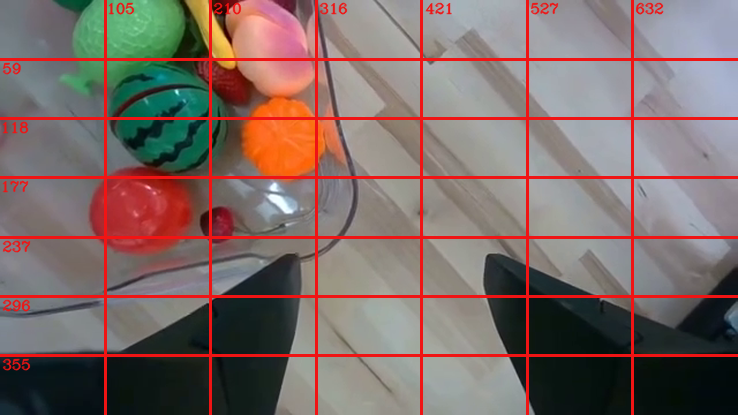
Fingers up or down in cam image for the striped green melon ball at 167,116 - up
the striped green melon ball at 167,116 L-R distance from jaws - left by 0.116 m
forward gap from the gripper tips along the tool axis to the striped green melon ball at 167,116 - 0.105 m
